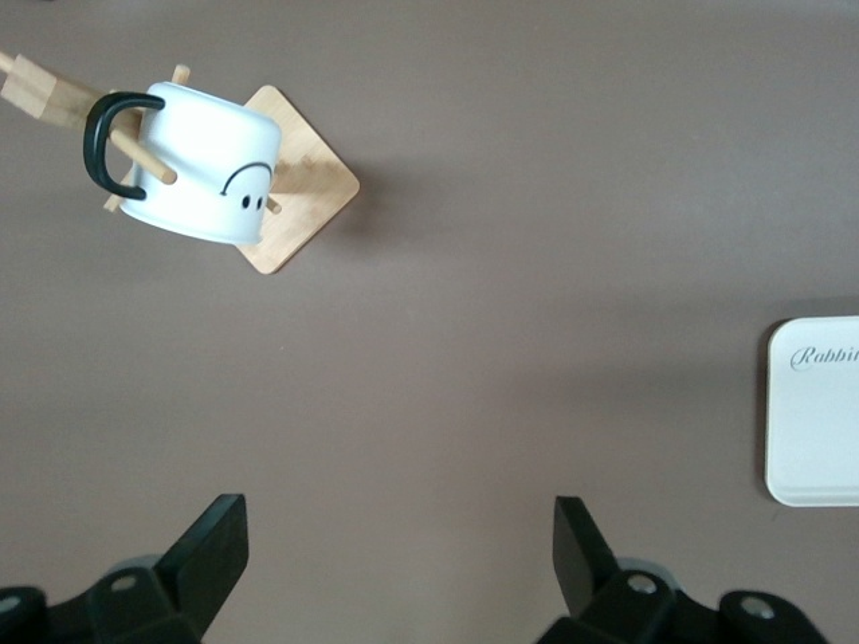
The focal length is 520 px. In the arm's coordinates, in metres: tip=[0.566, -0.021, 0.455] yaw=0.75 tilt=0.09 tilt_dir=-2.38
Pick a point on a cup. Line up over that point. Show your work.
Cup: pixel (201, 161)
Where the gripper would land: (459, 345)
Error right in the picture ≈ -0.147 m
Error up in the picture ≈ 0.153 m
Picture right, in the arm's axes = (cos(yaw), sin(yaw)) = (cos(0.75), sin(0.75)) = (0.732, 0.682)
Picture up, in the arm's axes = (-sin(yaw), cos(yaw)) = (-0.682, 0.732)
Move = error right * picture right + error up * picture up = -0.147 * (0.732, 0.682) + 0.153 * (-0.682, 0.732) = (-0.212, 0.012) m
Target = tip + move = (0.566, -0.021) + (-0.212, 0.012) = (0.354, -0.009) m
Length of the move = sqrt((-0.212)^2 + 0.012^2) = 0.212 m
Lined up already (within 0.02 m)? 0.212 >= 0.02, so no
